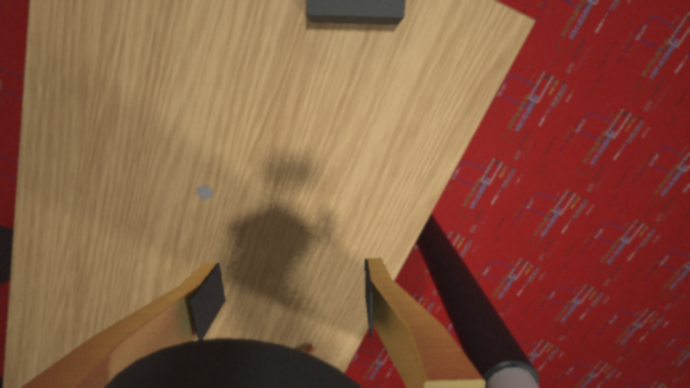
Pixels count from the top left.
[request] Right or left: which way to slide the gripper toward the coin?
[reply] left
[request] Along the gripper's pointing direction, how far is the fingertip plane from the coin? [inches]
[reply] 10.2 inches
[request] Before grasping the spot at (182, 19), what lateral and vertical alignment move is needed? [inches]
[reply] 5.9 inches to the left / 6.3 inches up
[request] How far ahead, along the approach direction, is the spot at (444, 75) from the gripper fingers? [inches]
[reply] 9.9 inches
